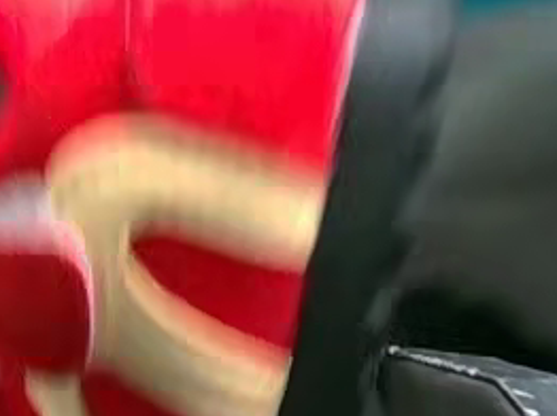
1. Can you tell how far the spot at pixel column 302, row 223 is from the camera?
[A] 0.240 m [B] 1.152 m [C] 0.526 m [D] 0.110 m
[D]
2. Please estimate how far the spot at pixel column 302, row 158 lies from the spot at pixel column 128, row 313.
0.030 m.
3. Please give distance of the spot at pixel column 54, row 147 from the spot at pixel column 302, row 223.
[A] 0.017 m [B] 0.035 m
[B]
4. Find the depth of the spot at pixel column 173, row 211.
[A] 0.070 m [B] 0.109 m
[B]
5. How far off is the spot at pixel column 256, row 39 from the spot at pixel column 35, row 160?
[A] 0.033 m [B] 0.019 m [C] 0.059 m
[A]
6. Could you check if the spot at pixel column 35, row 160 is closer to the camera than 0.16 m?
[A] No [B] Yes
[B]
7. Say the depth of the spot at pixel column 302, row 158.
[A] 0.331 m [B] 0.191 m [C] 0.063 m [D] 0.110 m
[D]
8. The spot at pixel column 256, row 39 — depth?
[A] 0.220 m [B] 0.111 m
[B]
